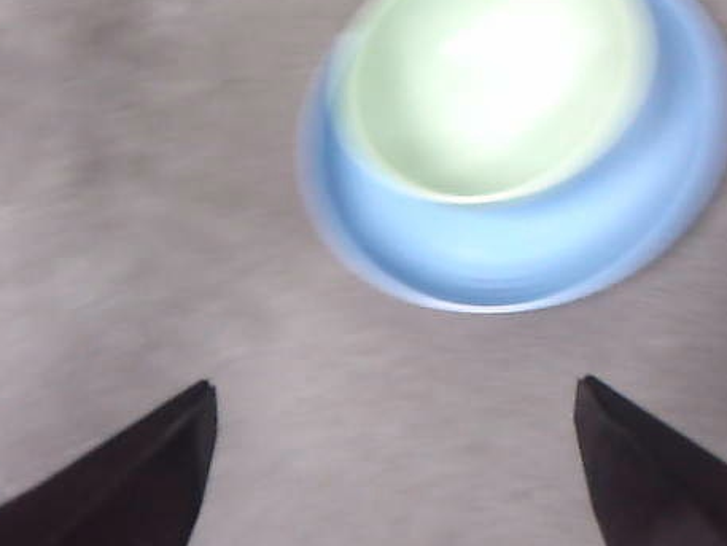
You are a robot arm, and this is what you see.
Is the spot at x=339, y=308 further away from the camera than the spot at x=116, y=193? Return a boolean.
False
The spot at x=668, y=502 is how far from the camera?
8.9 cm.
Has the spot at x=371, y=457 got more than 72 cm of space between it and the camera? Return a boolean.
False
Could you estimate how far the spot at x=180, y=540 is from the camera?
11.1 cm.
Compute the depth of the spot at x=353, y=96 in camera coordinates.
34.4 cm.
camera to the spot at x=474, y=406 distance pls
33.2 cm.
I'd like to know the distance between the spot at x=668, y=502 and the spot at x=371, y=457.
25.9 cm.
